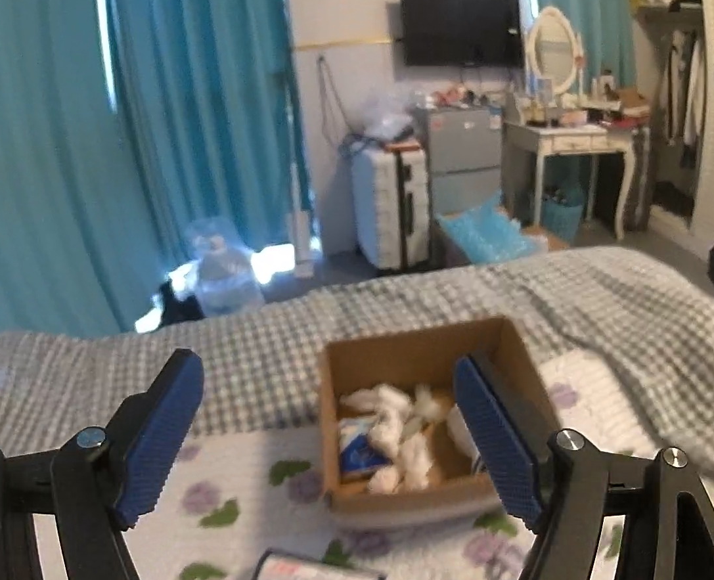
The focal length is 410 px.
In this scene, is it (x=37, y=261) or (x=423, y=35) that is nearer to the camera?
(x=37, y=261)

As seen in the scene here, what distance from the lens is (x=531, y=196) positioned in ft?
6.78

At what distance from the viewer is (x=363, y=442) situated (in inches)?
17.04

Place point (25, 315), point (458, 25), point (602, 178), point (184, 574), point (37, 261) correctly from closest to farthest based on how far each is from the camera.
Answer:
point (184, 574)
point (25, 315)
point (37, 261)
point (458, 25)
point (602, 178)

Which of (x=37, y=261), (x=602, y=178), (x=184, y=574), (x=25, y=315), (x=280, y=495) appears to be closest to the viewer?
(x=184, y=574)

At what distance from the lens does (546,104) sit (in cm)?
192.4

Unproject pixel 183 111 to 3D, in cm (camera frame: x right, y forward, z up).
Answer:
(-89.9, 182.9, 92.0)

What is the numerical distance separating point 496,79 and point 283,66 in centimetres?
118.9

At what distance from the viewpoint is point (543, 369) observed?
521 mm

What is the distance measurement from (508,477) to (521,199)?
2.32m

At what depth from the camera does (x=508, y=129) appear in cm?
203.8

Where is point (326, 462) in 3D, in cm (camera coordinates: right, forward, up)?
(-2.4, 33.2, -15.1)

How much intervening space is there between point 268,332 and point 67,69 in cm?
143.4

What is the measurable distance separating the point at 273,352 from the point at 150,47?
75.40 inches

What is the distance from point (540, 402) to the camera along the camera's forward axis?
37.4 centimetres

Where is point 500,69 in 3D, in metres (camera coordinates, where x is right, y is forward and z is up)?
(0.843, 1.945, 1.217)

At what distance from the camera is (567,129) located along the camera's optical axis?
1.80 metres

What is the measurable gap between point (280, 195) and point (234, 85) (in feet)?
2.15

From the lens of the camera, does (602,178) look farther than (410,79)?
Yes

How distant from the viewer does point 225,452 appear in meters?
0.45

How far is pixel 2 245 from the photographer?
80.9 cm

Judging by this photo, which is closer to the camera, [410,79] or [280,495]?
[280,495]

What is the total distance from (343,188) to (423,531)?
1991 millimetres
